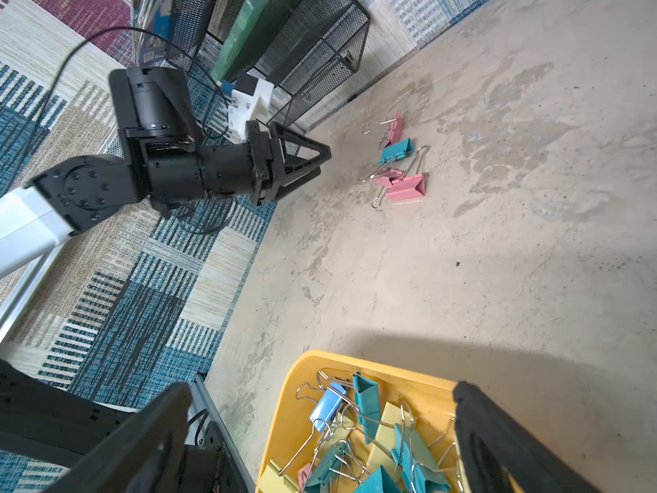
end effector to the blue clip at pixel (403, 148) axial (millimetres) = 354
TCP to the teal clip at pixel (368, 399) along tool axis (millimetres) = 102
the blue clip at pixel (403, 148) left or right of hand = right
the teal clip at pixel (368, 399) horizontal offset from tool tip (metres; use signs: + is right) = 0.041
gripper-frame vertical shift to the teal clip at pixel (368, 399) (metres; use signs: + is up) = -0.140
